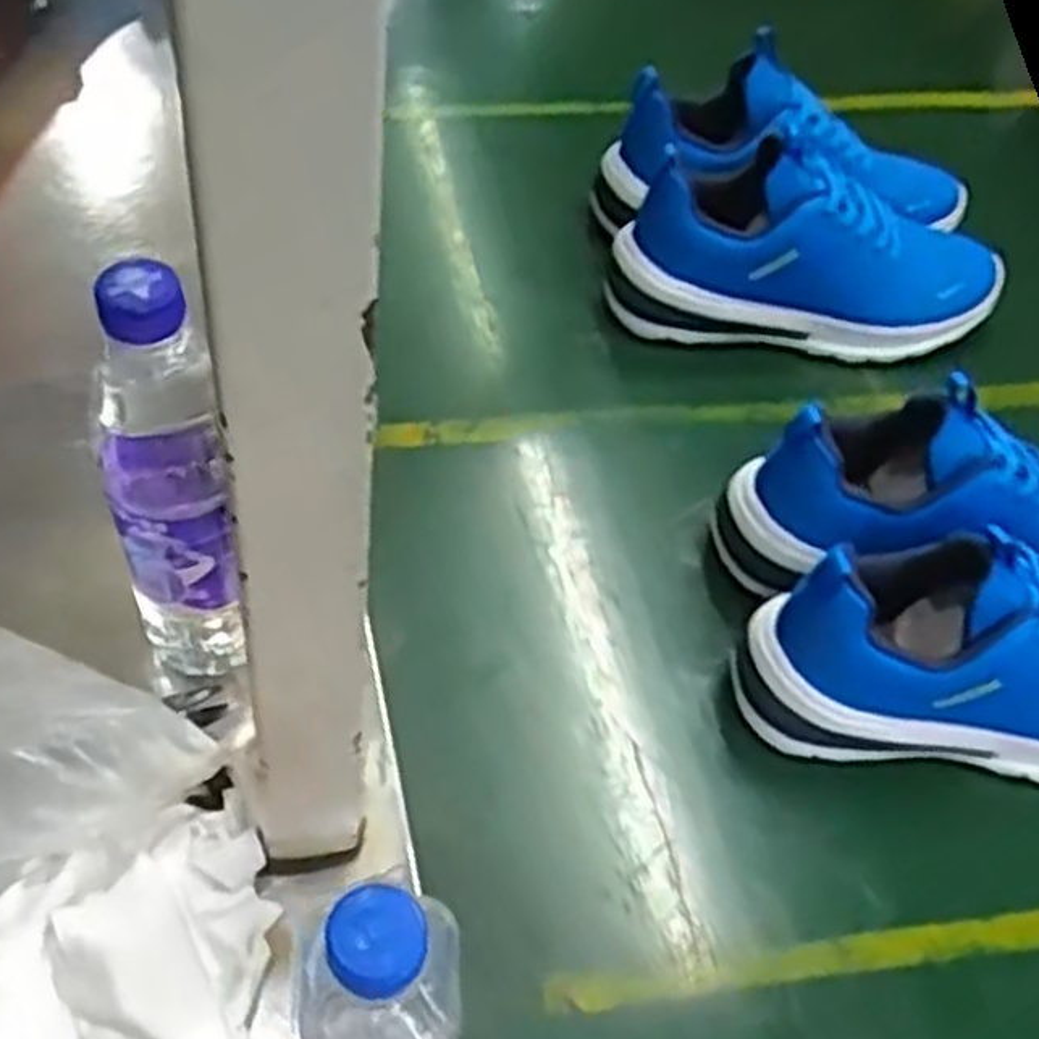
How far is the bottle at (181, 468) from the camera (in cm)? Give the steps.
Edge pixels: (135, 255), (202, 727)
Physical size across the view: about 20.9 cm
Apparent size = sqrt((202 - 135)^2 + (727 - 255)^2) = 477 px
Focal length: about 1150 px
Depth = focal length * physical size / apparent size = 1150 * 20.9 / 477 = 50.4 cm
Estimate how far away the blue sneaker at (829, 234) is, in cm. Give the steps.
Edge pixels: (613, 237), (1006, 280)
Physical size across the view: about 26.0 cm
Apparent size = sqrt((1006 - 613)^2 + (280 - 237)^2) = 395 px
Depth = focal length * physical size / apparent size = 1150 * 26.0 / 395 = 75.7 cm
